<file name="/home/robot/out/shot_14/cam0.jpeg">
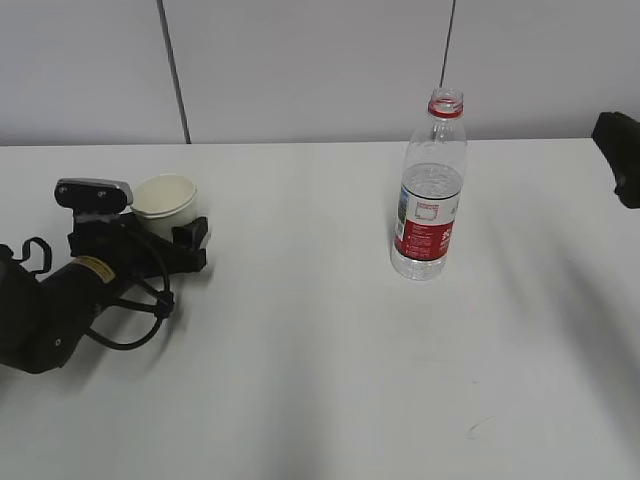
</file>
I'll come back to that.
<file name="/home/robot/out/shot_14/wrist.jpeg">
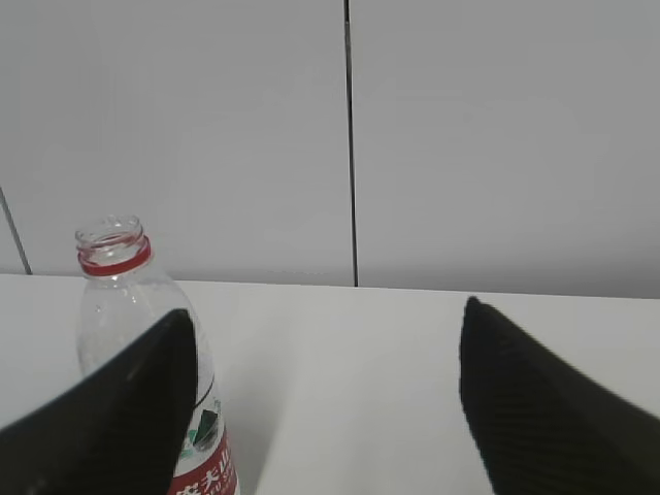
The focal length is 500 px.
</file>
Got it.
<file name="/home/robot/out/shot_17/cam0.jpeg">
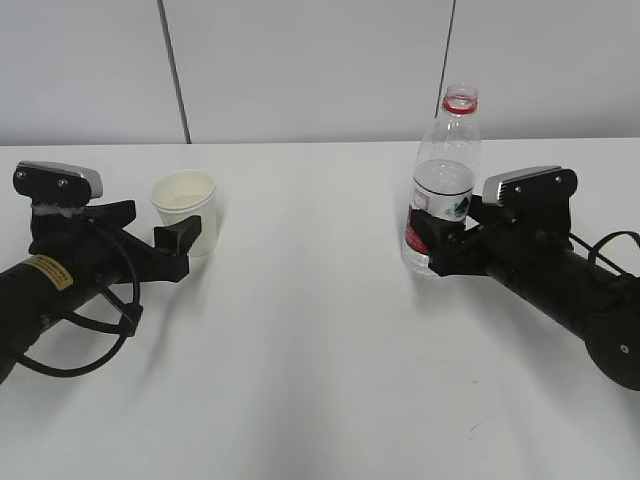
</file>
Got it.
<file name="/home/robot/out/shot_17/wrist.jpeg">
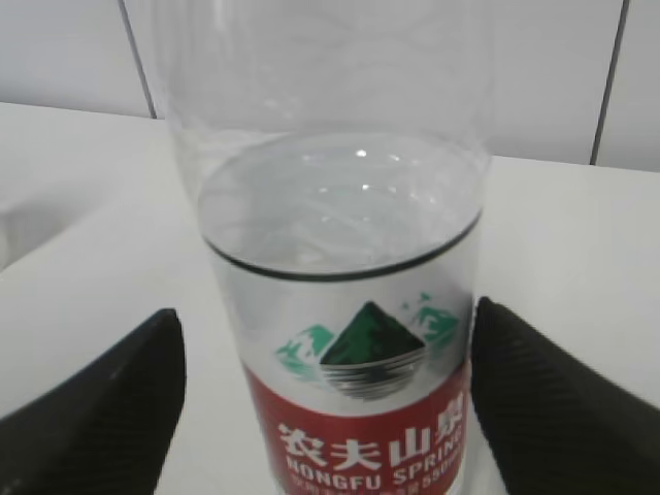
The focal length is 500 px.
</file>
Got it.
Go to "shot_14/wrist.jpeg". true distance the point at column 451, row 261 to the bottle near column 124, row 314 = 15.8 inches.
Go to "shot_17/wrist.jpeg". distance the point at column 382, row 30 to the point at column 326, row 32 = 1.8 inches.
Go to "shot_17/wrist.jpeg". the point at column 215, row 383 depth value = 9.2 inches.
